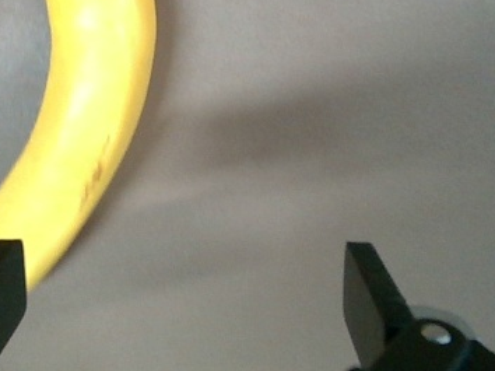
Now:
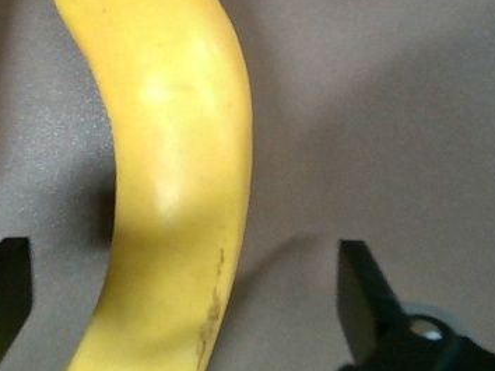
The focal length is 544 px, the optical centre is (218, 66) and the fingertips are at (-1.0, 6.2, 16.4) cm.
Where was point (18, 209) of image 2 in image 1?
out of view
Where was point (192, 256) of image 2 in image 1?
[88, 135]
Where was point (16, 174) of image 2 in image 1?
out of view
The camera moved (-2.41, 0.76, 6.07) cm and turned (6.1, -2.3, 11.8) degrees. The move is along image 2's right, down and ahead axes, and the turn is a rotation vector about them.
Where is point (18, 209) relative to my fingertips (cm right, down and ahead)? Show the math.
Match in image 1: out of view, so can't triangulate
Depth by eye ≈ 17.6 cm
Right of the camera = (x - centre x) * depth / focal length = (18 - 218) * 17.6 / 544 = -6.5 cm
Down from the camera = (y - centre y) * depth / focal length = (209 - 66) * 17.6 / 544 = 4.6 cm
From the fingertips = (right, down, depth) - fingertips = (-6.5, 4.6, 17.6) - (-1.0, 6.2, 16.4) = (-5.5, -1.6, 1.2) cm
Between the fingers? no
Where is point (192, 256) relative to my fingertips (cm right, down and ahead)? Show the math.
Match in image 1: (88, 135)
Lens distortion: small
Without the rotation = (88, 135) rotated by (-6.1, 2.3, -11.8) degrees = (131, 217)
Parallax in x = 131 - 192 = -61 px
Pixels from centre = 131 - 218 = -87 px
Depth = (focal length * move right - pixels from centre * move ahead) / parallax = (544 * (-2.41) - (-87) * 6.07) / (-61) = (-1311.04 - (-528.09)) / (-61) = -782.95 / (-61) = 12.8 cm
Right of the camera = (x - centre x) * depth / focal length = (192 - 218) * 12.8 / 544 = -0.6 cm
Down from the camera = (y - centre y) * depth / focal length = (256 - 66) * 12.8 / 544 = 4.5 cm
From the fingertips = (right, down, depth) - fingertips = (-0.6, 4.5, 12.8) - (-1.0, 6.2, 16.4) = (0.4, -1.7, -3.6) cm
Between the fingers? no
